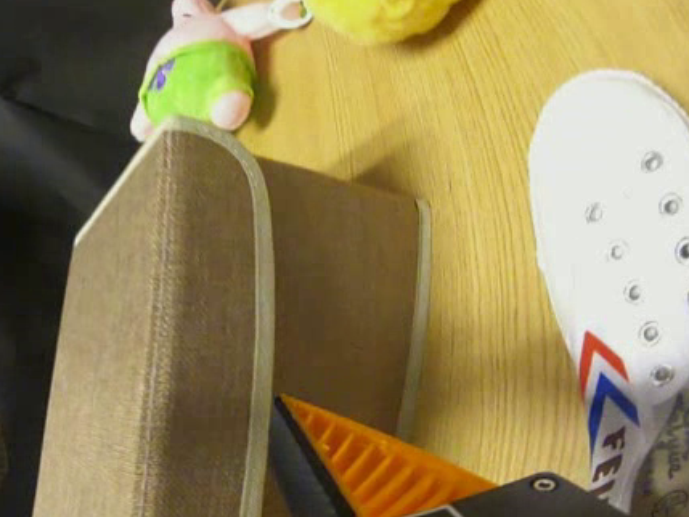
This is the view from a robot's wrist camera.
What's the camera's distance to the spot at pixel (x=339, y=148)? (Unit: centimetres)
39.4 cm
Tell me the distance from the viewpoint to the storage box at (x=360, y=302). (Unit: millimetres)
264 mm
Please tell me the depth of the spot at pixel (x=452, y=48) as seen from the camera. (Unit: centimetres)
31.4 cm
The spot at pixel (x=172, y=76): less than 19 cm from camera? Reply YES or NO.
NO
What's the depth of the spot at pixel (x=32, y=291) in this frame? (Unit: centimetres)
88.5 cm
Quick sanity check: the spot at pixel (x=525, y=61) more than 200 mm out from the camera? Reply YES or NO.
YES
